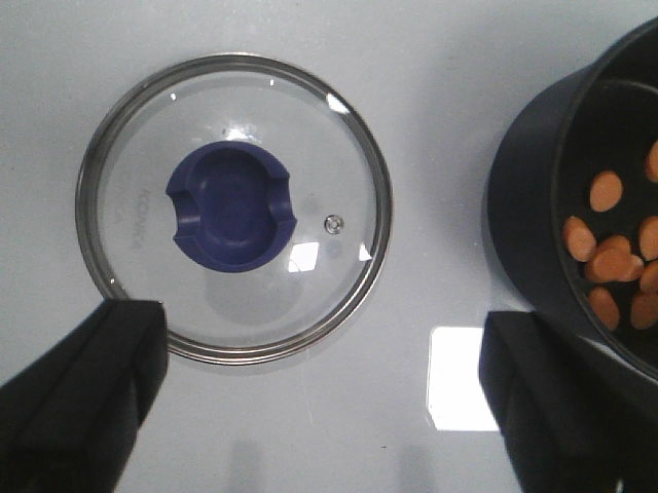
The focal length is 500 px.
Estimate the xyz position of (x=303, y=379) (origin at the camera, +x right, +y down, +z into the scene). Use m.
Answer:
(-0.015, 0.091, 0.296)

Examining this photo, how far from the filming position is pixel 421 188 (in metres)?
0.30

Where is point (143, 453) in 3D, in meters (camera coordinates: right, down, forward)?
(-0.105, 0.130, 0.287)

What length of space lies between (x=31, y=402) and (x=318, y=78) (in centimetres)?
24.8

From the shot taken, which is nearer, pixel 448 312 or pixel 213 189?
pixel 213 189

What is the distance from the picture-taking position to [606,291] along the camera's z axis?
12.03 inches

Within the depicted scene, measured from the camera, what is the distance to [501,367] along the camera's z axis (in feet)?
0.32

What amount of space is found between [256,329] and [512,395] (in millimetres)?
220

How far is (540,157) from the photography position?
0.24 metres

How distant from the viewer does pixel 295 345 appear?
0.29 metres

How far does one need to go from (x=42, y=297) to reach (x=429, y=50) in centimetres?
26.4

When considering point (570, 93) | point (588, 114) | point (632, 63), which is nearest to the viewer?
point (570, 93)

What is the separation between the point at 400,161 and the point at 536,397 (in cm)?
23.1

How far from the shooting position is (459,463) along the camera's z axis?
1.000ft

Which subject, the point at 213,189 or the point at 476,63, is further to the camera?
the point at 476,63

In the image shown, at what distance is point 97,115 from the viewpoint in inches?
11.32

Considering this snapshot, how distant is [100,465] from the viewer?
0.239 feet

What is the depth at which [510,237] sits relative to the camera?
10.55 inches

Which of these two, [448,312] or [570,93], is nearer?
[570,93]

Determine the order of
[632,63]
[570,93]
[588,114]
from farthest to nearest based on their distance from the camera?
[588,114]
[632,63]
[570,93]

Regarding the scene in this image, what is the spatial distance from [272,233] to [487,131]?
0.15 m

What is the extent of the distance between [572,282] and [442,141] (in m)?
0.12

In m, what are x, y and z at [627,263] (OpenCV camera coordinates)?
(0.176, 0.024, 0.301)
